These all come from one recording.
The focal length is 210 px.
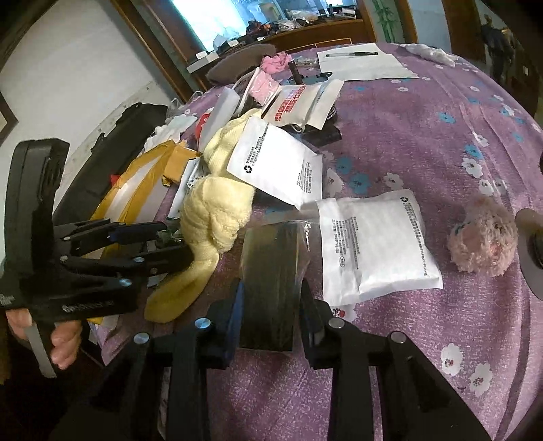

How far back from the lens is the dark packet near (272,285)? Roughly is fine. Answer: Approximately 11 cm
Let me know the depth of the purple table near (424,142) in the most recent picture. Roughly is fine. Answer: Approximately 15 cm
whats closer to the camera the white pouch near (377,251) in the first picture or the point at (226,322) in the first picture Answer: The point at (226,322) in the first picture
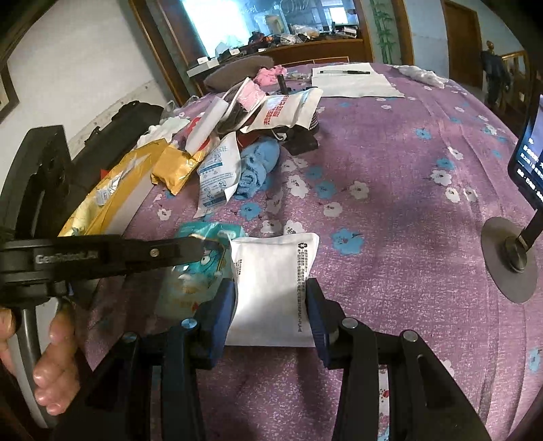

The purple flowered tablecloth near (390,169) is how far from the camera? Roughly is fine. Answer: Approximately 17 cm
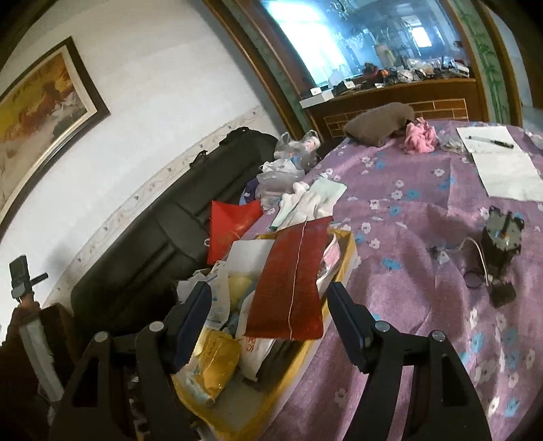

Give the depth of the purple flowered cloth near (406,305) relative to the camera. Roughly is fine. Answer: Approximately 19 cm
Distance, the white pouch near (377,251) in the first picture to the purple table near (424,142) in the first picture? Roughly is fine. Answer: Approximately 14 cm
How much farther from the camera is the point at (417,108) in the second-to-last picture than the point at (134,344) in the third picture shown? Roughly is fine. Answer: 17 cm
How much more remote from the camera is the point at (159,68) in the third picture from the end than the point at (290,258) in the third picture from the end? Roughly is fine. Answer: Approximately 99 cm
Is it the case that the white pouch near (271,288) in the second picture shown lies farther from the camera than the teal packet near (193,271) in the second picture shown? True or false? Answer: False
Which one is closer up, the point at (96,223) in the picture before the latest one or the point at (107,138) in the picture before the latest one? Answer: The point at (96,223) in the picture before the latest one
